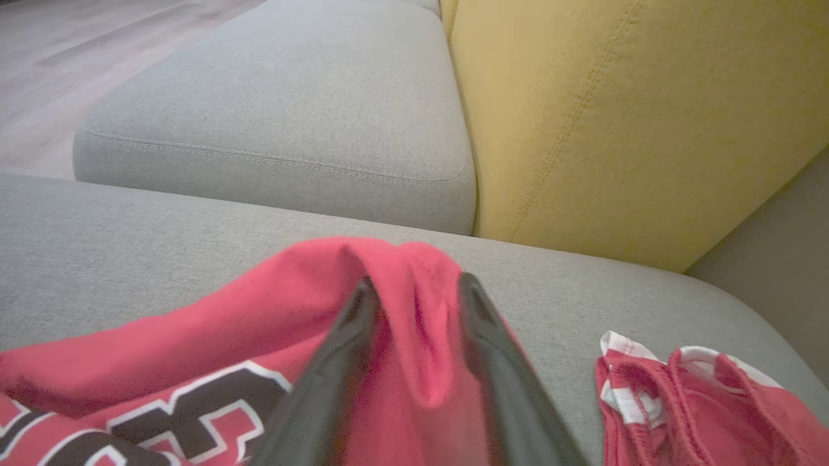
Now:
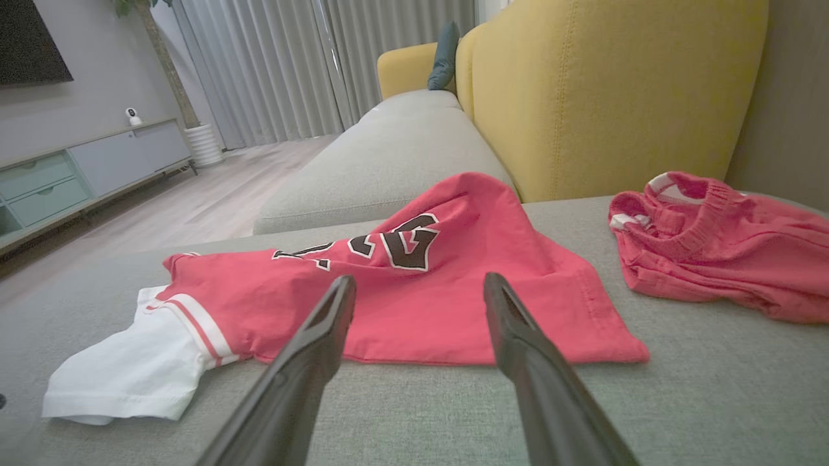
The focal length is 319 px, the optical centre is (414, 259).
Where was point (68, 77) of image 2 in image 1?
out of view
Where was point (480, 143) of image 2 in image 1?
[450, 90]
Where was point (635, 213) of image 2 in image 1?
[643, 390]
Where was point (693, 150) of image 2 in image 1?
[699, 222]
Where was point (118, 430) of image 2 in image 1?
out of view
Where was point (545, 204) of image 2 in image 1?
[511, 275]
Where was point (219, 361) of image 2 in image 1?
out of view
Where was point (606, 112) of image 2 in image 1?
[633, 144]
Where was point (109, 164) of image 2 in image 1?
out of view
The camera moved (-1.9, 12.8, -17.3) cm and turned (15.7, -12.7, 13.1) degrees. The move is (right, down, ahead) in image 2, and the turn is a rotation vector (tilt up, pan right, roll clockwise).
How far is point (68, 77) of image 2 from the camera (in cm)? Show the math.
In image 1: out of view, so can't triangulate
Estimated depth: about 199.3 cm
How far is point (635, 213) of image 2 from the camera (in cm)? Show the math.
In image 1: (643, 390)
Lens distortion: small
Corrected for the turn = (643, 390) rotated by (-15.7, 12.7, -13.1) degrees = (882, 466)
Disparity in y = 466 - 213 = 253 px
Pixels from centre = 466 - 259 = 207 px
Depth = (focal length * move down - pixels from centre * move ahead) / disparity = (319 * 12.8 - 207 * (-17.3)) / 253 = (4083.2 - (-3581.1)) / 253 = 7664.3 / 253 = 30.3 cm
